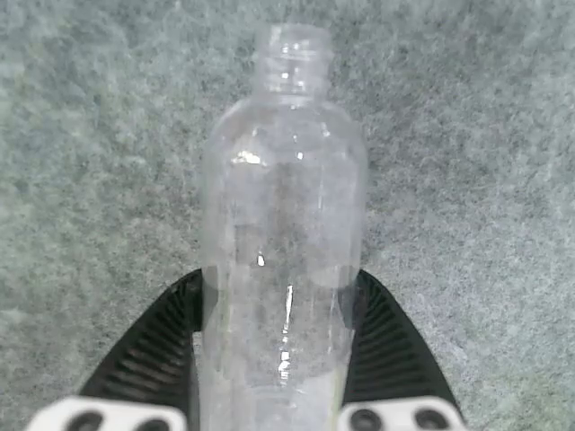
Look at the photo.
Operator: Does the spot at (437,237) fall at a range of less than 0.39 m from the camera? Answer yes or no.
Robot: yes
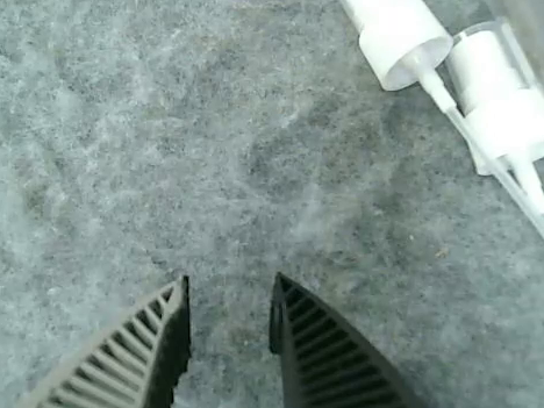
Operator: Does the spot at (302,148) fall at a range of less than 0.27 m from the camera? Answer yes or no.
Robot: yes
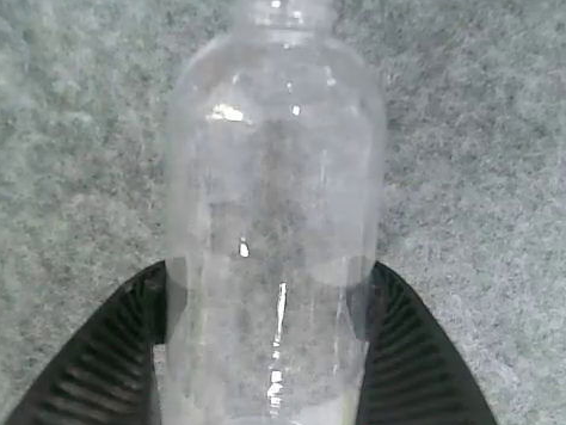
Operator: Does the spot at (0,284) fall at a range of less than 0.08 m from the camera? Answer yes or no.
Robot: no
